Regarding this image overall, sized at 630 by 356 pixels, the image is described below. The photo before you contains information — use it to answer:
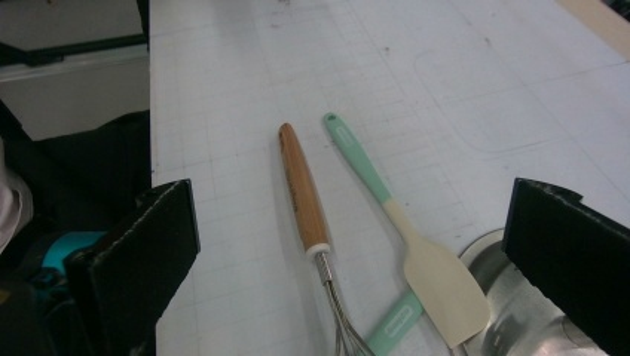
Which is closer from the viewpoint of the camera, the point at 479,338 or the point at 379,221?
the point at 479,338

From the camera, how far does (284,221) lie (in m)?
0.253

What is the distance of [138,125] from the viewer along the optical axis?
1.367ft

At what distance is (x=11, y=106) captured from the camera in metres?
1.182

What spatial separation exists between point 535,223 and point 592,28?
44.7 cm

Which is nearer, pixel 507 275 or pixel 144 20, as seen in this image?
pixel 507 275

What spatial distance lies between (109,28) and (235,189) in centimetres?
155.6

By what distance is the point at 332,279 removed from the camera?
8.35 inches

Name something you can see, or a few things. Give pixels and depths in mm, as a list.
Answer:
- spatula [394,215]: 245 mm
- whisk [305,190]: 244 mm

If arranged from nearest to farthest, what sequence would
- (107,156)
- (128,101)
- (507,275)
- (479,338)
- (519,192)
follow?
1. (519,192)
2. (479,338)
3. (507,275)
4. (107,156)
5. (128,101)

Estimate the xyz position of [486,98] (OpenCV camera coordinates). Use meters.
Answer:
(0.172, -0.079, 0.322)

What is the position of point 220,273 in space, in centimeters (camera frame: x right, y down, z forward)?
(-6.8, 7.0, 23.2)

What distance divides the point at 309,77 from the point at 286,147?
107mm

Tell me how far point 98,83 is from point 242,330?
1371 mm

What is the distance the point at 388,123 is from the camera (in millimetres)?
305

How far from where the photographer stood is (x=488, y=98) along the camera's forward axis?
1.055ft

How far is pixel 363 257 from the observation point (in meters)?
0.237

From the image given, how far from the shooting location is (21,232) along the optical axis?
327 mm
